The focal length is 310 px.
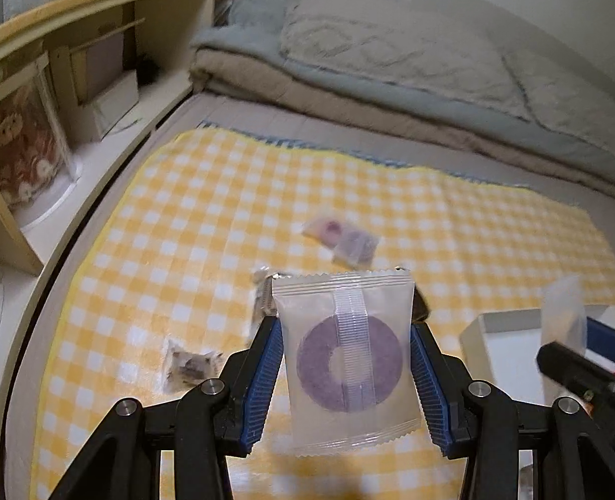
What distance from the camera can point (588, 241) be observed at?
0.475 m

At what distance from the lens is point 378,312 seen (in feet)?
0.348

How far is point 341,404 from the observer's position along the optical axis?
110mm

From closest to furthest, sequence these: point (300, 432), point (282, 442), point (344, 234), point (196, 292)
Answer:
1. point (300, 432)
2. point (282, 442)
3. point (196, 292)
4. point (344, 234)

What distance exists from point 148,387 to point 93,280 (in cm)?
14.1

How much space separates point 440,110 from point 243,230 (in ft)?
1.662

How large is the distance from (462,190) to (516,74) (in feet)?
1.729

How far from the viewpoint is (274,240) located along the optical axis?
1.327 ft

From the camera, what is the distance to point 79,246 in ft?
1.173

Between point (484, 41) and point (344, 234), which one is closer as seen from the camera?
point (344, 234)

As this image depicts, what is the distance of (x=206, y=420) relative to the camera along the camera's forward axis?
2.53 inches

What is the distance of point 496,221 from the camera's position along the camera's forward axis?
0.481 metres

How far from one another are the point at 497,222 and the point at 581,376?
1.389 ft

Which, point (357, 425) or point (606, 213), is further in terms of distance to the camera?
point (606, 213)

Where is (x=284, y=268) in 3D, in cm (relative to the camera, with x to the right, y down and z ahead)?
(-2.7, 2.2, 38.0)

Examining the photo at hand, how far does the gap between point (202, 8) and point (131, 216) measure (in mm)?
564

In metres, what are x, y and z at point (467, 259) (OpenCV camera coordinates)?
(0.227, 0.014, 0.422)

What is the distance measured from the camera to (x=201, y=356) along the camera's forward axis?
0.288m

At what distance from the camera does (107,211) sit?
0.409 meters

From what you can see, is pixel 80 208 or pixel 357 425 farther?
pixel 80 208

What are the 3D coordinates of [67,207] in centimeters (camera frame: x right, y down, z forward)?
(-35.0, -5.8, 37.1)

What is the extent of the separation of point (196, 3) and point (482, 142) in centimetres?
75.8

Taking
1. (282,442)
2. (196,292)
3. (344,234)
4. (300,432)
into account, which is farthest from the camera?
(344,234)
